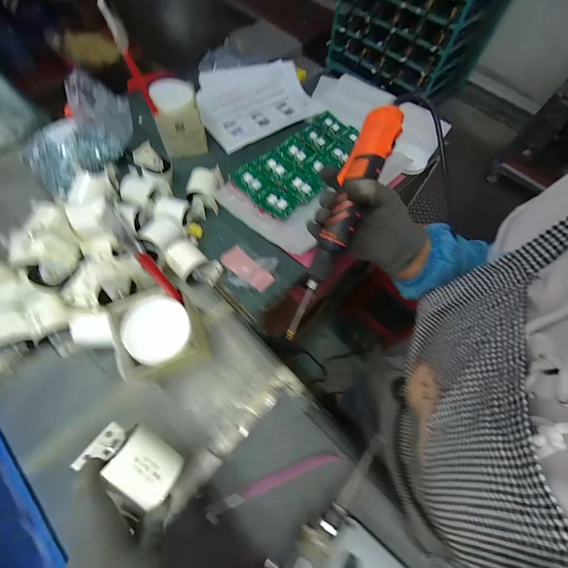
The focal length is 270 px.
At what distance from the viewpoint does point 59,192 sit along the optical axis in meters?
0.630

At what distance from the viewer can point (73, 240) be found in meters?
0.509

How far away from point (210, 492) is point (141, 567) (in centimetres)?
22.3

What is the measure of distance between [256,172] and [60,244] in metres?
0.412

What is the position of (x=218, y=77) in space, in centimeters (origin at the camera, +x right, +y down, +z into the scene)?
(-20.2, -64.0, 84.4)

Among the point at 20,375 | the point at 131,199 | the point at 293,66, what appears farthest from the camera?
the point at 293,66

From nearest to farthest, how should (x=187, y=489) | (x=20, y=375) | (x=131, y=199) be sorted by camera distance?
(x=187, y=489), (x=20, y=375), (x=131, y=199)

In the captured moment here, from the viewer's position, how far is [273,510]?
39.0 cm

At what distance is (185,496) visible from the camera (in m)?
0.406

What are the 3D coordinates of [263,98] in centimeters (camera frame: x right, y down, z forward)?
(-6.2, -58.4, 85.7)

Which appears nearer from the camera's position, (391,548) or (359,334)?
(391,548)

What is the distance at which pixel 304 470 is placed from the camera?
1.370ft

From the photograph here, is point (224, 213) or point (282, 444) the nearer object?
point (282, 444)

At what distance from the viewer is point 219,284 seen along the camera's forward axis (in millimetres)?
554

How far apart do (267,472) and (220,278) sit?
341 mm

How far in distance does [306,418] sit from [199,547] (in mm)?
228

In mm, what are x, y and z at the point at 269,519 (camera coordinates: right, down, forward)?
(-20, 327, 384)

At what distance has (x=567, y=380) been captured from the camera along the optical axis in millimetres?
155

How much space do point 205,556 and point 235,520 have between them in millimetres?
68

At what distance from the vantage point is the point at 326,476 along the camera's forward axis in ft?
1.353

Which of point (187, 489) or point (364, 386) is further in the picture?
point (364, 386)

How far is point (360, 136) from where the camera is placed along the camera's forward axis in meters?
0.340

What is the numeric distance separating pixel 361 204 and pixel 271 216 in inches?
11.16
